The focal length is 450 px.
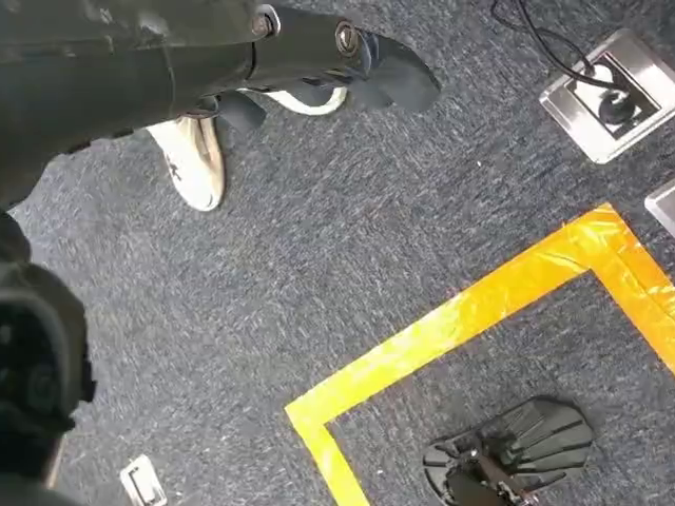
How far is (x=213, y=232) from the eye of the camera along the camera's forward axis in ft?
2.769

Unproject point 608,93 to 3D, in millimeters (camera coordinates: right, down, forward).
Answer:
(320, -189, 537)

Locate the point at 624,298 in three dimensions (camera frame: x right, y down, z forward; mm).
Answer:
(343, 55, 543)

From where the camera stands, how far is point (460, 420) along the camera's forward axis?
2.145 feet

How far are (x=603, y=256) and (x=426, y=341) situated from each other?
0.845ft

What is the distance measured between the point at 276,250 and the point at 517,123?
42.1cm

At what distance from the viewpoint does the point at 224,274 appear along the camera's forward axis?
2.761 feet

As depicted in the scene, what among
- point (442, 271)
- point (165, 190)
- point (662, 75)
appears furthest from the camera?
point (165, 190)

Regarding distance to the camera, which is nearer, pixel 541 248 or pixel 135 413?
pixel 541 248

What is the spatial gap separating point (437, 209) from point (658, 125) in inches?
10.68

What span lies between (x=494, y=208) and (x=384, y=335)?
25.0 centimetres

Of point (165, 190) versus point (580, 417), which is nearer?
point (580, 417)

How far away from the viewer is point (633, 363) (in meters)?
0.543

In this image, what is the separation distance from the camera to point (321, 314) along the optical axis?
75.1 cm

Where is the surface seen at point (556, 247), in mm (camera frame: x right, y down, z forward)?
(276, -7, 575)

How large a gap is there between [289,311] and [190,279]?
238 millimetres

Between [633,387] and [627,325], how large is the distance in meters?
0.076

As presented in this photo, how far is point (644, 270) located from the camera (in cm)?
53.1

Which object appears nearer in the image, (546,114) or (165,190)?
(546,114)

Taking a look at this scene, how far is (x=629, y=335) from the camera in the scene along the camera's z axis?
0.544 meters

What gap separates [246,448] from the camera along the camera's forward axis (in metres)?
0.861

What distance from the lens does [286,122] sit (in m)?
0.745

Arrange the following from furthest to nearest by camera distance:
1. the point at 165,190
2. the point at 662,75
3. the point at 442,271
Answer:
the point at 165,190 > the point at 442,271 > the point at 662,75
